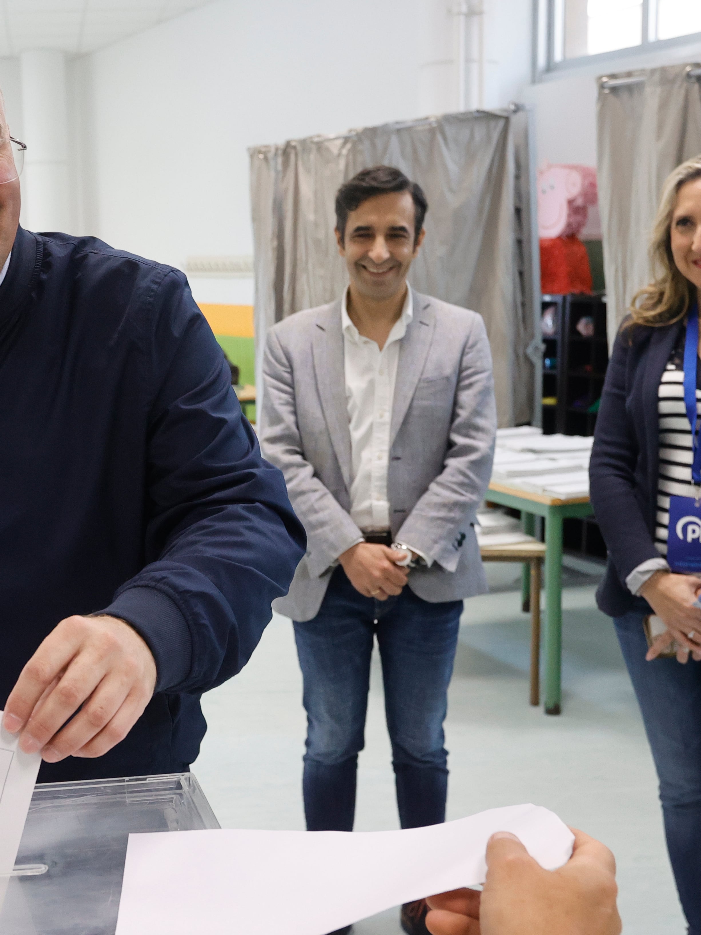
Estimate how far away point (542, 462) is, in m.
4.22
